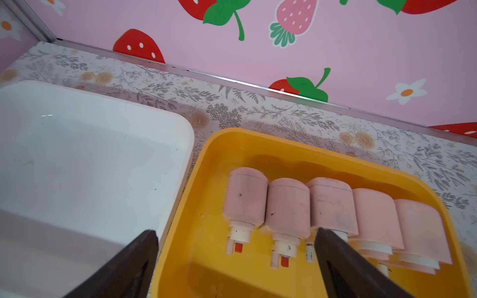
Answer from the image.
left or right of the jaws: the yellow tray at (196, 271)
Left.
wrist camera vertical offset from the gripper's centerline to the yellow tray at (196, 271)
171 millimeters down.
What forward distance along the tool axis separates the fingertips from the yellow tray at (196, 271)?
77 millimeters.
